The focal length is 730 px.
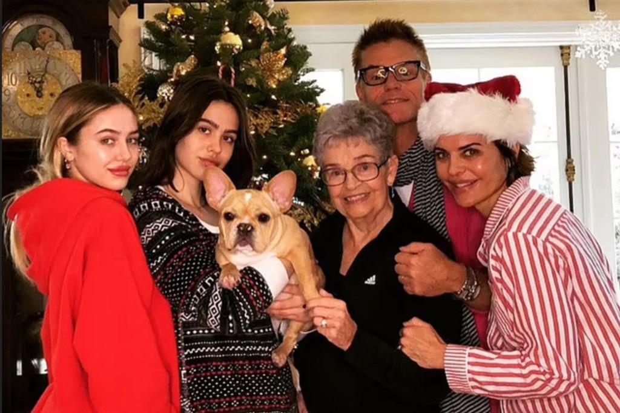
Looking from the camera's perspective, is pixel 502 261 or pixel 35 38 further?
pixel 35 38

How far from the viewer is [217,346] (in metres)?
1.72

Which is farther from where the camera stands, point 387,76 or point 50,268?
point 387,76

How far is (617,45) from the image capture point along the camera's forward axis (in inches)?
178

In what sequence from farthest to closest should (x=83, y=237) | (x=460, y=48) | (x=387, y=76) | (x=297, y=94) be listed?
(x=460, y=48) → (x=297, y=94) → (x=387, y=76) → (x=83, y=237)

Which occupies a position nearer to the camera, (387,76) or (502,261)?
(502,261)

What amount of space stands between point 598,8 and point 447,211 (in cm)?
295

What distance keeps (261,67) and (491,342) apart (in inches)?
74.2

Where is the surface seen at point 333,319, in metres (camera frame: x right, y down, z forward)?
(0.06, 0.27, 1.72)

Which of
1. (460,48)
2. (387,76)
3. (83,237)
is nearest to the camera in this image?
(83,237)

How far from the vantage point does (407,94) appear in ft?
7.91

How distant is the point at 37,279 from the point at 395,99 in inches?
49.7

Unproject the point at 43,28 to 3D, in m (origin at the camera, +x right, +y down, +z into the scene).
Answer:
(-1.36, -0.91, 3.71)

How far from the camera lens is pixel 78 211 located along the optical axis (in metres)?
1.64

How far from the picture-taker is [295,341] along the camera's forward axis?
6.24 ft

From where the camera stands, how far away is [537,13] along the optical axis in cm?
444

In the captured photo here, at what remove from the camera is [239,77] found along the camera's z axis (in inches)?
127

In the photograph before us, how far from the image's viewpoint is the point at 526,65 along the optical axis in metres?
4.68

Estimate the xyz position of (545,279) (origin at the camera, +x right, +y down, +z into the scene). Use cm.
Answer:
(51, 16, 156)

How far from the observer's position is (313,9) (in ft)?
14.4

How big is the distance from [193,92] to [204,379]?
729mm

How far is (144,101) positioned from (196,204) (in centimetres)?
143

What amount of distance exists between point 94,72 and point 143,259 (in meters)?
2.32
